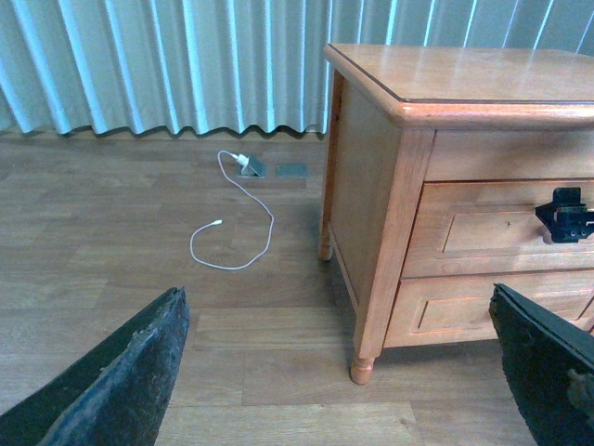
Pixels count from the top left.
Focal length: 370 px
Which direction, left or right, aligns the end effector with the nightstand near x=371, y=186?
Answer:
Right.
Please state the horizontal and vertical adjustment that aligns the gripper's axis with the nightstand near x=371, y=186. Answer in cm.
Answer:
Right by 9.5 centimetres, then down by 13.6 centimetres.
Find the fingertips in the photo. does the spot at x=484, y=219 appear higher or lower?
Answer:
Higher.
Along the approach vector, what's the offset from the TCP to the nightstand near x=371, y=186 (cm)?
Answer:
Approx. 39.4 centimetres.
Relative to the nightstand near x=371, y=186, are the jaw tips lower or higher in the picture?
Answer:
Lower.
